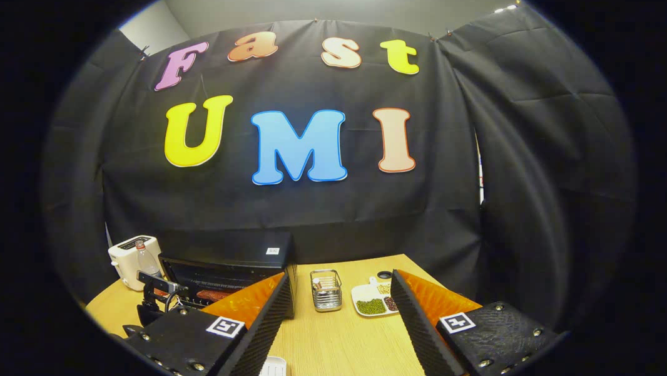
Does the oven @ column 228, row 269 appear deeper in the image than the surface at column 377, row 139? No.
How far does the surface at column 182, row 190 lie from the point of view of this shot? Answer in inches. Seen from the camera, the surface at column 182, row 190 lies at a depth of 23.5 in.
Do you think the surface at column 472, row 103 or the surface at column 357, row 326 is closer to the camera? Out of the surface at column 472, row 103 and the surface at column 357, row 326, closest to the camera is the surface at column 357, row 326.
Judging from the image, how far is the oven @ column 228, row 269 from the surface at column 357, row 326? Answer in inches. A straight line from the oven @ column 228, row 269 to the surface at column 357, row 326 would be 12.2 in long.
